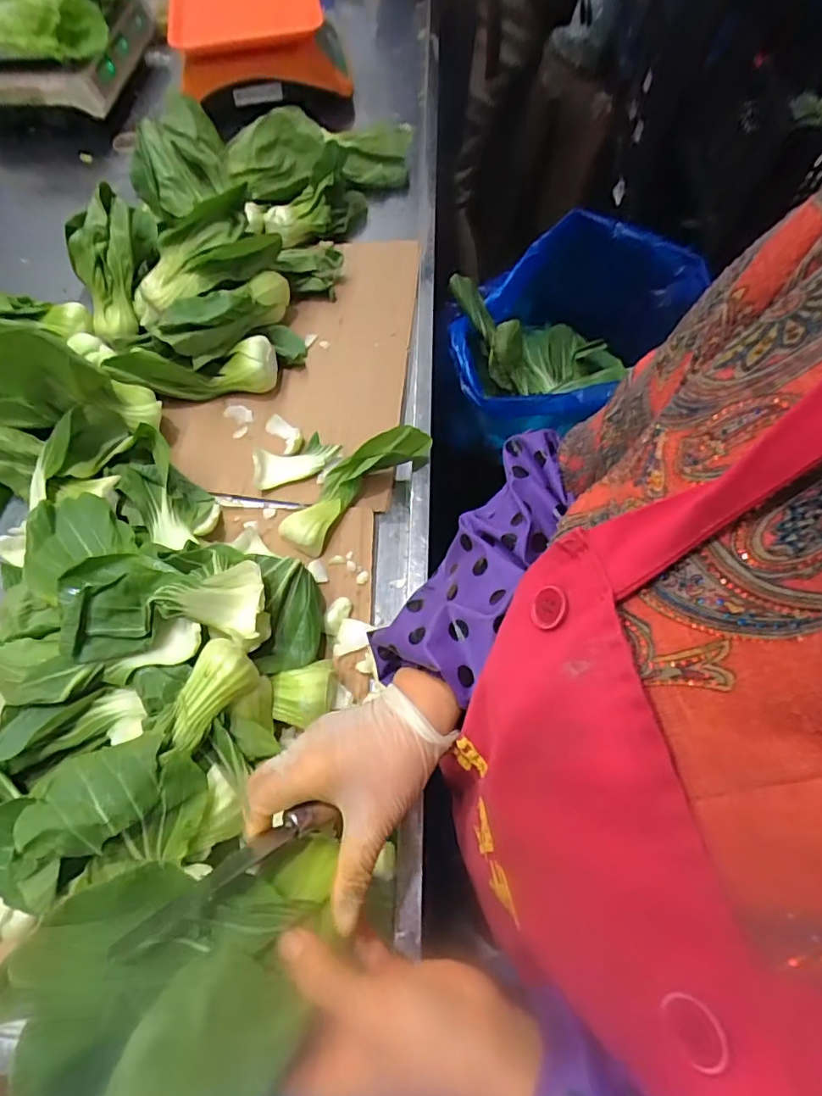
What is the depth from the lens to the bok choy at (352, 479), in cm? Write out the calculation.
Edge pixels: (290, 542), (418, 428)
True size across the view ≈ 17.2 cm
Size in pixels = √((418 - 290)² + (542 - 428)²) = 171 px
Focal length ≈ 560 px
Distance = focal length × true size / size in pixels = 560 × 17.2 / 171 = 56.3 cm
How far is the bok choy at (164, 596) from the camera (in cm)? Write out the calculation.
Edge pixels: (62, 611), (264, 598)
True size across the view ≈ 16.7 cm
Size in pixels = √((264 - 62)² + (611 - 598)²) = 202 px
Distance = focal length × true size / size in pixels = 560 × 16.7 / 202 = 46.3 cm
